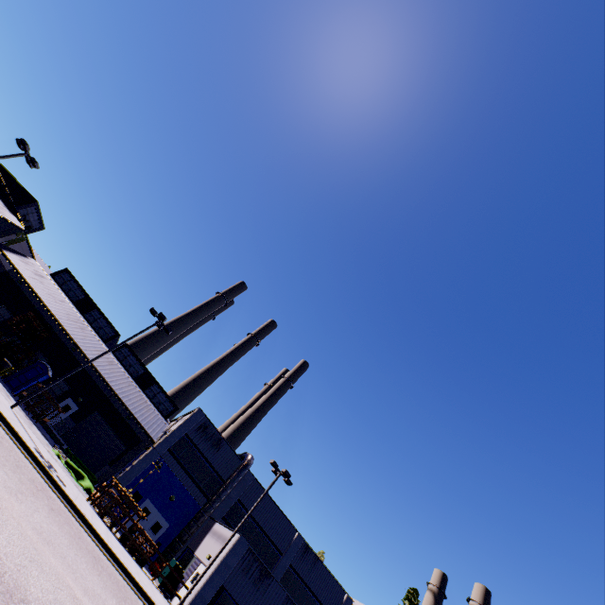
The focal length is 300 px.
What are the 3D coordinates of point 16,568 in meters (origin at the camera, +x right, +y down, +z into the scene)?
(-5.85, 5.44, 6.18)

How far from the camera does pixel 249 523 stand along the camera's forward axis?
94.4 feet

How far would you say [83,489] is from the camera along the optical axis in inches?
844

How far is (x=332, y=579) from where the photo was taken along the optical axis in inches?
1200

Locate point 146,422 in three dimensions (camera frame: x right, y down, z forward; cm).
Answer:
(-1540, 1177, 2978)

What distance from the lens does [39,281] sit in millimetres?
30812

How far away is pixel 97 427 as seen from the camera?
31.6 m

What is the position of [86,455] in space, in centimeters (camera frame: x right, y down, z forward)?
(-2167, 1531, 3034)

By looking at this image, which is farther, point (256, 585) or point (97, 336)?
point (97, 336)

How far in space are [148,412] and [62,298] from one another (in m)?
15.9

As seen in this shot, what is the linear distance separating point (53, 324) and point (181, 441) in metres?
19.5

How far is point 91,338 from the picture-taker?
32.4 m

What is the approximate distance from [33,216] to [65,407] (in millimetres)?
20946

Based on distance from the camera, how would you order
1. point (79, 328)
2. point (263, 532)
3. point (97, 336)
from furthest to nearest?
1. point (97, 336)
2. point (79, 328)
3. point (263, 532)

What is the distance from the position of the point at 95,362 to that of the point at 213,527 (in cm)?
1833

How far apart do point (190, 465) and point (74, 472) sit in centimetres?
925

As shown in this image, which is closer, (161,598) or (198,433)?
(161,598)

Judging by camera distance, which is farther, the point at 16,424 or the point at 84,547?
the point at 16,424

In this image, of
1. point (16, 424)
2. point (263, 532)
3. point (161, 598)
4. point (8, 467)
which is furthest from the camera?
point (263, 532)

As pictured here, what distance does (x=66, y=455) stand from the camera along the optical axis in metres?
24.7

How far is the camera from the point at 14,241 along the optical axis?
1177 inches

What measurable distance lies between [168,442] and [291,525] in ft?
49.2

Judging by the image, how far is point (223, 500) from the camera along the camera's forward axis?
1109 inches
